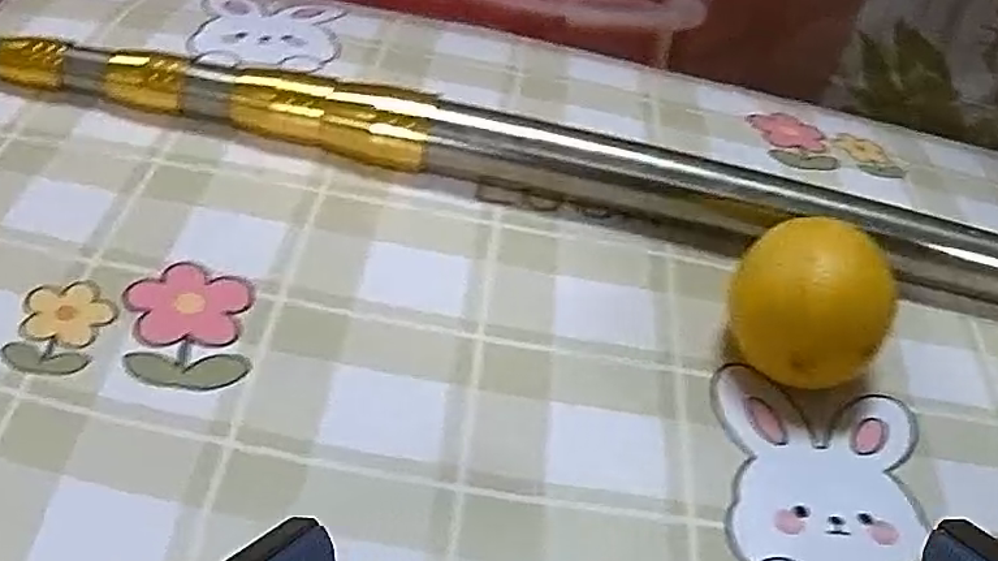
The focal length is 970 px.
Operator: To centre the loose yellow lemon, which direction would be counterproductive to pan, left or right?
Robot: left
Operator: Suppose the loose yellow lemon gets flicked horizontally so it crosses the whole picture before leaving. Does it go left or right?
Robot: left
